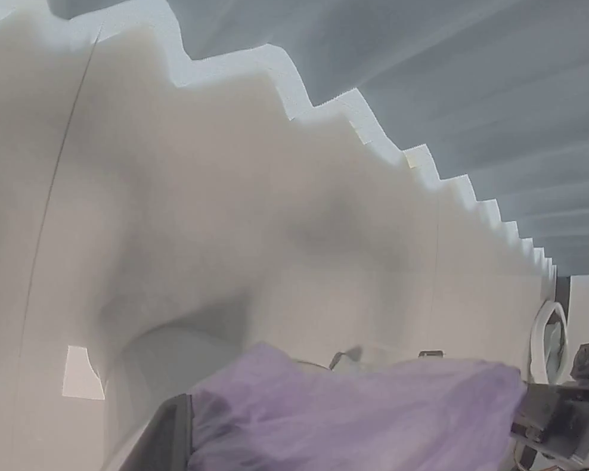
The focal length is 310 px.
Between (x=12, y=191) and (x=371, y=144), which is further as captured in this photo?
(x=371, y=144)

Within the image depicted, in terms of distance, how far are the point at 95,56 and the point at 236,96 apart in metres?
0.219

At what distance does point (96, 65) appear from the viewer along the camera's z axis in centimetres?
32.7

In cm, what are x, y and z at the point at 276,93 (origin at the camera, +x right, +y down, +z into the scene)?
(-2.0, -23.6, 50.0)

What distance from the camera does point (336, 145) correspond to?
1.872 ft

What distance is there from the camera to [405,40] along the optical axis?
1.171 feet

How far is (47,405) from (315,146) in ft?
1.848

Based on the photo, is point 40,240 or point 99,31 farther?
point 99,31

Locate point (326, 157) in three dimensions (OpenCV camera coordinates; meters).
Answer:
(0.059, -0.134, 0.552)

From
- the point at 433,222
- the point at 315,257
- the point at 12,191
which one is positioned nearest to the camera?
the point at 12,191

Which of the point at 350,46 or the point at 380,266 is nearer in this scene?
the point at 350,46

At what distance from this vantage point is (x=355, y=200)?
588mm

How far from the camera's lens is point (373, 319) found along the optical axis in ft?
1.984

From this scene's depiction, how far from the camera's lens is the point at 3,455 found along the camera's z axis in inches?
8.75

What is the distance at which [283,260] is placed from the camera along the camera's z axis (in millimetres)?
484

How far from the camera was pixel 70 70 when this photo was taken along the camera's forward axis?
0.999 ft

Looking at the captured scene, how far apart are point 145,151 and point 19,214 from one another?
18.2 centimetres

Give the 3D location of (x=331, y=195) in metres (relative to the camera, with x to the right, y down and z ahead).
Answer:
(0.065, -0.069, 0.553)

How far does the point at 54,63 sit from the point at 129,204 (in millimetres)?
225

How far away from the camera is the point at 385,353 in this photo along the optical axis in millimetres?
626

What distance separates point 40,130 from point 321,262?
18.21 inches

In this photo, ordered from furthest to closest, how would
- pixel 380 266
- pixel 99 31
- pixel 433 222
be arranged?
pixel 433 222, pixel 380 266, pixel 99 31

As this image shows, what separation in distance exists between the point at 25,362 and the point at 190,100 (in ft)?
1.375
